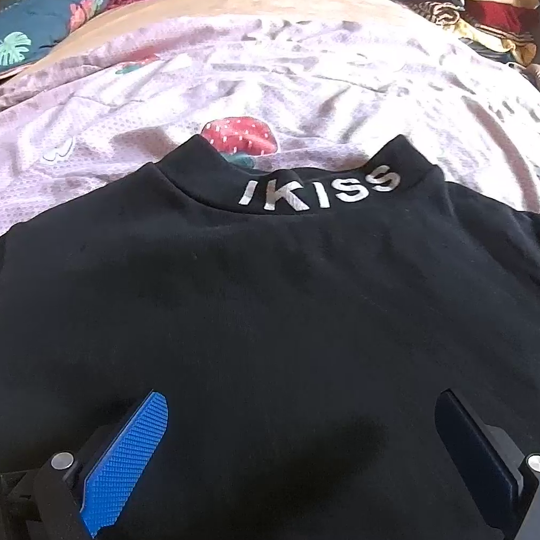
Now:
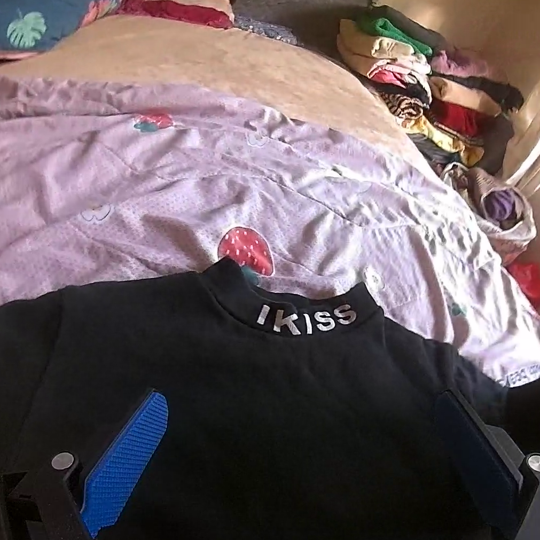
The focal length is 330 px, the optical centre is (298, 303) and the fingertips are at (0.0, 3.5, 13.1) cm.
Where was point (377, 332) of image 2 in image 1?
[438, 196]
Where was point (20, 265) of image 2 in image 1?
out of view
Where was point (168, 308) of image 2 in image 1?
[115, 213]
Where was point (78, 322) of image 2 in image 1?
[16, 256]
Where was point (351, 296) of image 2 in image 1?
[388, 153]
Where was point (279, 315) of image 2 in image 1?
[270, 187]
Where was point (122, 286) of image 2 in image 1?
[67, 205]
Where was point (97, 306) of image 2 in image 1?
[38, 232]
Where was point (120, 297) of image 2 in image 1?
[62, 216]
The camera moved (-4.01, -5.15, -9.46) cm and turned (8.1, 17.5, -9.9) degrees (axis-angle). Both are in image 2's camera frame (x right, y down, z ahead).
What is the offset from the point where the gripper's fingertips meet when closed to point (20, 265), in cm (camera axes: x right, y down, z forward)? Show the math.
Same point in image 1: out of view, so can't triangulate
Depth ≈ 18.4 cm
Right of the camera ≈ -21.3 cm
Down from the camera ≈ -2.9 cm
Offset = (right, down, depth) - fingertips = (-21.3, -2.9, 18.4) - (0.0, 3.5, 13.1) = (-21.3, -6.4, 5.3) cm
Is that point where the fingertips would close? no
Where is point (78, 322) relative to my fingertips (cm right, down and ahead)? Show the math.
Same point in image 1: (16, 256)
Lens distortion: too large to triangulate
Depth ≈ 17.8 cm
Right of the camera ≈ -14.2 cm
Down from the camera ≈ 1.3 cm
Offset = (right, down, depth) - fingertips = (-14.2, 1.3, 17.8) - (0.0, 3.5, 13.1) = (-14.2, -2.2, 4.7) cm
Is that point where the fingertips would close? no
